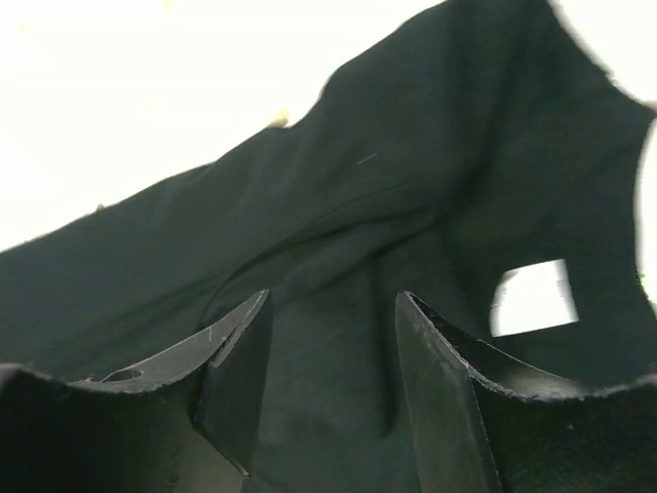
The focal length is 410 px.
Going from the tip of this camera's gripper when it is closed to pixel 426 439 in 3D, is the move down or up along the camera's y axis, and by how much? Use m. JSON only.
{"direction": "down", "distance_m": 0.028}

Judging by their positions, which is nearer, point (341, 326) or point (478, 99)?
point (478, 99)

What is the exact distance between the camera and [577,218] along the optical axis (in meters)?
0.169

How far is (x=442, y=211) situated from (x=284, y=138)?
83mm

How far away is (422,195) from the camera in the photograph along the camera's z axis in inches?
6.82

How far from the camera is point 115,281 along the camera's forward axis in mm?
271

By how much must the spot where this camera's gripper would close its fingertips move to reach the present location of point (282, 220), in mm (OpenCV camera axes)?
(-25, -34, 52)

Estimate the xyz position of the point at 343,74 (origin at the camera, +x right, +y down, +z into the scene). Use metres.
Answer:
(0.003, -0.073, 0.165)

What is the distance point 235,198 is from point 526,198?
5.63 inches

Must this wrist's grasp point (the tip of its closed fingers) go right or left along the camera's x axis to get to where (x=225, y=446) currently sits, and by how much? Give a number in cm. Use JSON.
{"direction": "left", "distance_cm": 2.3}

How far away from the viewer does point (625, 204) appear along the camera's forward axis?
0.163m

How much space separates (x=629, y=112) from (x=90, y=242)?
0.308 m

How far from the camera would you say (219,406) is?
3.23 inches

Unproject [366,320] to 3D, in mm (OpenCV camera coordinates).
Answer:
(16, 35, 209)

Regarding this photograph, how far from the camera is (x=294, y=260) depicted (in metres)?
0.215

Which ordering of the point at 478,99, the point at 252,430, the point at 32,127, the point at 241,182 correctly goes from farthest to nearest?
1. the point at 32,127
2. the point at 241,182
3. the point at 478,99
4. the point at 252,430

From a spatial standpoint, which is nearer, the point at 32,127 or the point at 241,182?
the point at 241,182

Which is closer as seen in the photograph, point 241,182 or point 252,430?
point 252,430

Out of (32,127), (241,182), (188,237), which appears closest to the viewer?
(241,182)

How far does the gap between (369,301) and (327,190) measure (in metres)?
0.061

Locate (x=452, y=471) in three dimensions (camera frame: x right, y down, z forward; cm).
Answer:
(2.3, 4.3, 7.8)

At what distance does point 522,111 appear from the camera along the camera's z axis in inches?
6.24

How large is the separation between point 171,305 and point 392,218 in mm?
157

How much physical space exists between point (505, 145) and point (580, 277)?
6.7cm

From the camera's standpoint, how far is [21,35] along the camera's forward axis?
273mm

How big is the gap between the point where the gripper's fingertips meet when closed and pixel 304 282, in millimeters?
68

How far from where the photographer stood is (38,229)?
0.301m
